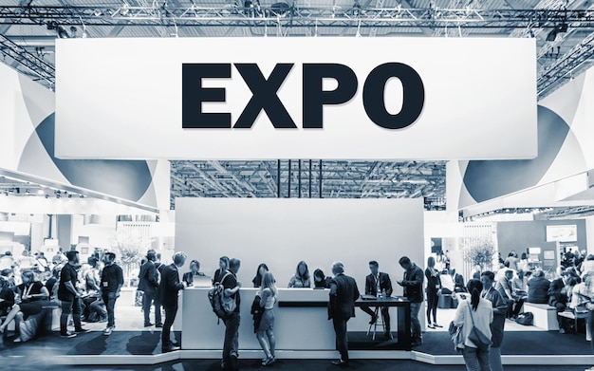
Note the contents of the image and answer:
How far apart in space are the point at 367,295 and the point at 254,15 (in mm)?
5461

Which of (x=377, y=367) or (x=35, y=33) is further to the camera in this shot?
(x=35, y=33)

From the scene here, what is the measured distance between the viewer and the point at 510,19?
9.11m

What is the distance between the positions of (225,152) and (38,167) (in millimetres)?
3999

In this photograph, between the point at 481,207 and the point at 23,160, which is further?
the point at 481,207

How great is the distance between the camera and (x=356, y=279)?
9594 millimetres

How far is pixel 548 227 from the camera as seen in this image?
19609 millimetres

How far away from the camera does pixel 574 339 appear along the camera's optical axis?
346 inches

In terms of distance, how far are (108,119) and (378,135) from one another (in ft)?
10.2

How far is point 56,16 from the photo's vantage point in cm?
923

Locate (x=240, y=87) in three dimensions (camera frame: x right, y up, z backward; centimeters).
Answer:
(-65, 113, -589)

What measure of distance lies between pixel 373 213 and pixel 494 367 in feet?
15.9

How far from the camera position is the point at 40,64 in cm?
1184

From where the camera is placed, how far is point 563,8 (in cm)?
919

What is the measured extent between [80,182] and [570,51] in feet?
32.1

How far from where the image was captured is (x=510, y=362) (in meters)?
7.05

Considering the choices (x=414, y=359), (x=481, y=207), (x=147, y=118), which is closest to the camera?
(x=147, y=118)

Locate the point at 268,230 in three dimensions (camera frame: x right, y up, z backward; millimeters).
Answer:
(-553, -853, -9773)

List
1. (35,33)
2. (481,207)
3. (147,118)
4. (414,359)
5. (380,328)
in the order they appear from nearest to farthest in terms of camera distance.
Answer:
(147,118) → (414,359) → (380,328) → (35,33) → (481,207)

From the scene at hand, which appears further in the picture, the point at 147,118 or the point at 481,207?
the point at 481,207

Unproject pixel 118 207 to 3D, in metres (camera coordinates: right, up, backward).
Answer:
(-4.76, -0.58, -13.59)

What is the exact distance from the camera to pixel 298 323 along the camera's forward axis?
290 inches

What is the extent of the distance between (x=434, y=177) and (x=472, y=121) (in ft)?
56.7
